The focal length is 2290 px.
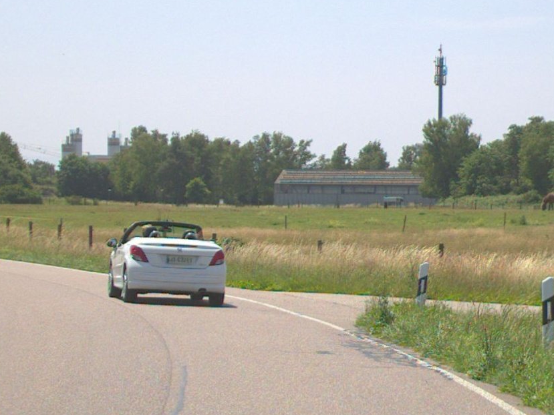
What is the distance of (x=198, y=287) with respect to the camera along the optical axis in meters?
37.2

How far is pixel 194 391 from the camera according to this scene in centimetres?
2195

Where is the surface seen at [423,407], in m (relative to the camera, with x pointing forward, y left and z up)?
(20.60, -1.32, -1.80)

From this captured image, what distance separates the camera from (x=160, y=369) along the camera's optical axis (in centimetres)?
2537

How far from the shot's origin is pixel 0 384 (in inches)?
943

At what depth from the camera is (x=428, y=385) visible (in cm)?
2368

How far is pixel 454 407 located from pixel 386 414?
125cm

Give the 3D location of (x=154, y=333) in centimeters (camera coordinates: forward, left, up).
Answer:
(3326, 176, -181)

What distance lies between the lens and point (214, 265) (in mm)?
37367

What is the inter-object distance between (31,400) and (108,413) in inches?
82.5

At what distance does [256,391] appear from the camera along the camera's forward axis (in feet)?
71.9

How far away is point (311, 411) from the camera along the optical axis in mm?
19667

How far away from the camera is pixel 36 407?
20603mm

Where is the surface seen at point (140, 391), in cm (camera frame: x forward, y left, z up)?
(2204, 131, -176)

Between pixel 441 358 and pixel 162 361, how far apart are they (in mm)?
3390

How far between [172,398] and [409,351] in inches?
371
